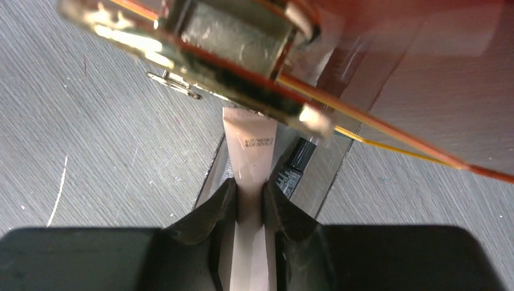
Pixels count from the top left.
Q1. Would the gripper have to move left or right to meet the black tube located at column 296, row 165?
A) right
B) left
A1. A

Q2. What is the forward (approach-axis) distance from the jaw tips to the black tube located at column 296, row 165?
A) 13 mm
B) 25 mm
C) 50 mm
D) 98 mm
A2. C

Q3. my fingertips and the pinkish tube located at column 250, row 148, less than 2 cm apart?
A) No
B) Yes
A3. A

